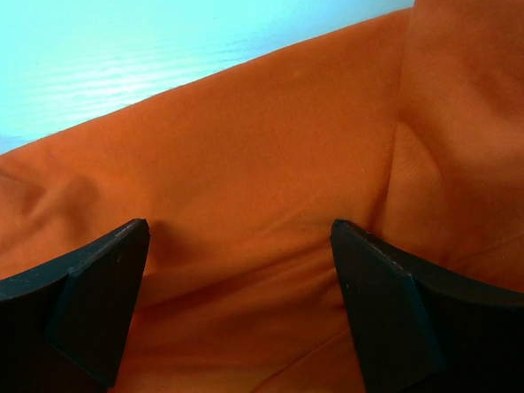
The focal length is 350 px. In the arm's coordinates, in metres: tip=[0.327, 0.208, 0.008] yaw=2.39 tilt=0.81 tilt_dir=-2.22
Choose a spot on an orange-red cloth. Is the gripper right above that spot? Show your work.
Orange-red cloth: pixel (383, 123)
Spot straight below the gripper: (238, 227)
Gap right in the image ≈ 0.059 m
Gap up in the image ≈ 0.043 m
Image right, in the arm's axes = (cos(yaw), sin(yaw)) = (cos(2.39), sin(2.39)) = (-0.731, 0.683)
Image up, in the arm's axes = (-sin(yaw), cos(yaw)) = (-0.683, -0.731)
Move = gap right × image right + gap up × image up = 0.059 × (-0.731, 0.683) + 0.043 × (-0.683, -0.731) = (-0.072, 0.009) m
Target = tip + move = (0.327, 0.208) + (-0.072, 0.009) = (0.255, 0.217) m
Length of the move = √((-0.072)² + 0.009²) = 0.073 m
Lined up (within 0.02 m)? 0.073 ≥ 0.02, so no
